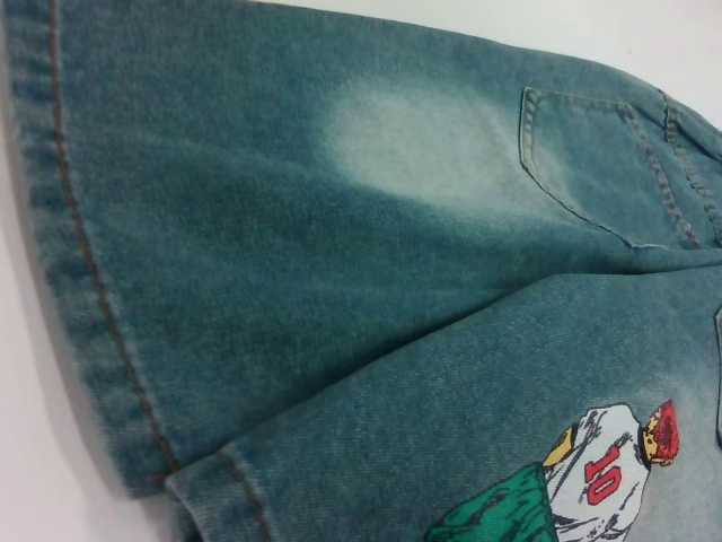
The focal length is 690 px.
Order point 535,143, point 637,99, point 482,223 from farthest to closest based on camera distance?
1. point 637,99
2. point 535,143
3. point 482,223

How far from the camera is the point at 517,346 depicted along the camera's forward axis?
0.253 meters

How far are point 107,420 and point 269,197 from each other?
96mm

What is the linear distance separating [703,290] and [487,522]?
0.594 feet

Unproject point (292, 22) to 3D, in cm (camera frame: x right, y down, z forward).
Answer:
(-2.6, -10.4, 28.5)

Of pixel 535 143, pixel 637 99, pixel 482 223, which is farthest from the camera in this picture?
pixel 637 99

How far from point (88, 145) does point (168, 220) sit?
0.033 meters

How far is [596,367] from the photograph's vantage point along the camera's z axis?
26.7cm

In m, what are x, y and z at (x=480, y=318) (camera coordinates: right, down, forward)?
(0.046, 0.017, 0.255)

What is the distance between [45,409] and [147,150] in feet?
0.288

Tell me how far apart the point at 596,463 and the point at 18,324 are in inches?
7.82

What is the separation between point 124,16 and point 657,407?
0.821 feet

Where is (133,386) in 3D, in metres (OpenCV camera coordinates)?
(-0.061, 0.031, 0.191)

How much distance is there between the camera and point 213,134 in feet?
0.795

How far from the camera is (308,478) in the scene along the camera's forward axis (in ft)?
0.623

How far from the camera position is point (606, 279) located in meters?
0.302

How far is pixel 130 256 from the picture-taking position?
205mm

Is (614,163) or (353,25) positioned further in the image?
(614,163)

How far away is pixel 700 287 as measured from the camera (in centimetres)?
32.9

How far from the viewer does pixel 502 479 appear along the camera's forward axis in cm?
22.4

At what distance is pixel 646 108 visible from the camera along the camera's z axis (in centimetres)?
42.3

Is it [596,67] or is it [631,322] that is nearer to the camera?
[631,322]

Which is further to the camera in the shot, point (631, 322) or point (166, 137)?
point (631, 322)
